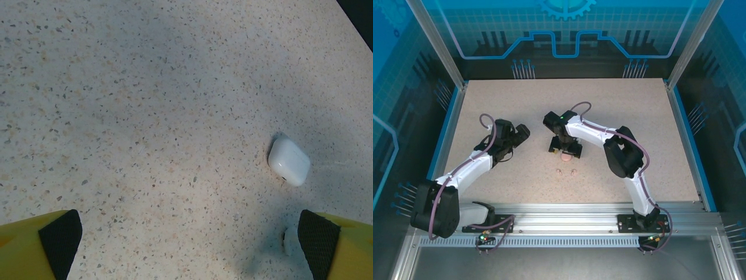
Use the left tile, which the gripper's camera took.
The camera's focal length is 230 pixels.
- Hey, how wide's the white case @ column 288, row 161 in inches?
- Roughly 2.3 inches.
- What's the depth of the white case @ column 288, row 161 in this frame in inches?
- Roughly 10.0 inches.
